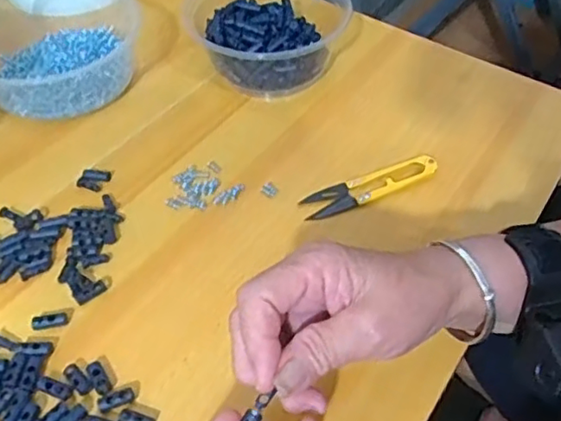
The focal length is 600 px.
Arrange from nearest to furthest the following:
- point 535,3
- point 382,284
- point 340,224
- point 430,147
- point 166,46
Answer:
point 382,284
point 340,224
point 430,147
point 166,46
point 535,3

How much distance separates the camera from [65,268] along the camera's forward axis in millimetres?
389

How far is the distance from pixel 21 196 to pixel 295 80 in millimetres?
212

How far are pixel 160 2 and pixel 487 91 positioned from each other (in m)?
0.317

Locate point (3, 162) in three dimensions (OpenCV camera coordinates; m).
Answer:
(-0.195, -0.035, 0.454)

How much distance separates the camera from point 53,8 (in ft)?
1.826

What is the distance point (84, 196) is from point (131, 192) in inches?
1.21

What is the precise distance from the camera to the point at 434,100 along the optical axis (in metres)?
0.487

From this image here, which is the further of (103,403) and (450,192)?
(450,192)

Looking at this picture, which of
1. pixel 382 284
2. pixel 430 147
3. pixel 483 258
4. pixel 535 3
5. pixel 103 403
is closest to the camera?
pixel 382 284

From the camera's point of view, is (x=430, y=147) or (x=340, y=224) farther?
(x=430, y=147)

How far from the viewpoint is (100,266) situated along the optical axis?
393 mm

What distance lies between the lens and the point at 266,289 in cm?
26.3

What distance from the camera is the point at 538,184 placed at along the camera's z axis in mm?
418

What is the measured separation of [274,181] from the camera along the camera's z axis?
0.431 m

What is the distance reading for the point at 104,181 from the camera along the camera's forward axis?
43.8 centimetres

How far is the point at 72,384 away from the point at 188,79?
0.860ft

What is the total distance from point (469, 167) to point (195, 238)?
0.203 meters

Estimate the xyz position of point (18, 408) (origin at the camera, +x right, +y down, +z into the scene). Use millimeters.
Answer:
(-134, 102, 334)

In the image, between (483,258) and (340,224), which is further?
(340,224)

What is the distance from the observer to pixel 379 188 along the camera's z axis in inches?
16.38

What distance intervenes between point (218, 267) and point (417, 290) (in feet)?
0.529

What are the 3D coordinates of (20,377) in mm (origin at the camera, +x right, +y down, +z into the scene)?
(-137, 89, 345)
